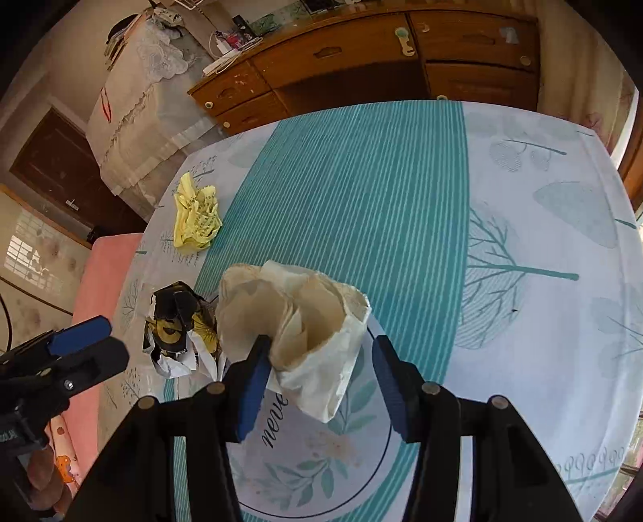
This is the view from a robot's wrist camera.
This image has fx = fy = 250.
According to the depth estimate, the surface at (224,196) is ten inches from the camera.
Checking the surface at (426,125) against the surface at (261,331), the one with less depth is the surface at (261,331).
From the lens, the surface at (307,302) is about four inches away.
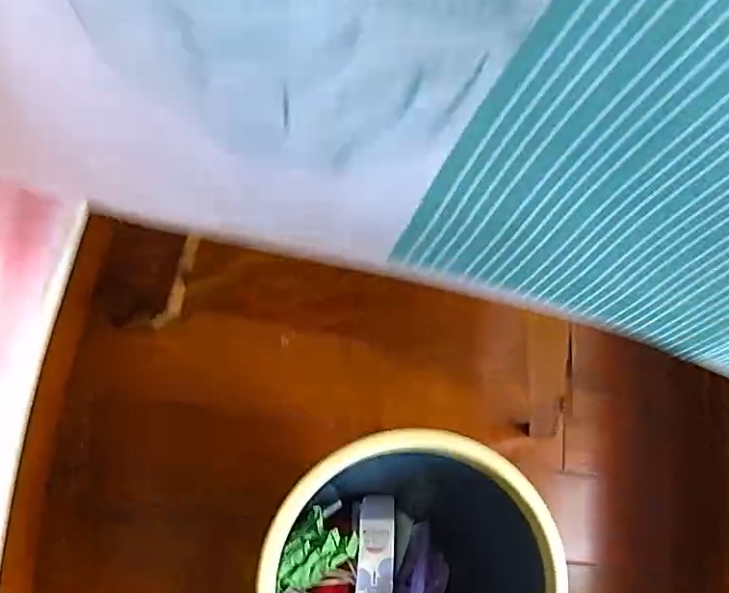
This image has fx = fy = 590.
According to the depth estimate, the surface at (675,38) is three inches from the camera.
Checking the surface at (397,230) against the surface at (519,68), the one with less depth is the surface at (519,68).
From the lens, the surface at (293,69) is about four inches away.
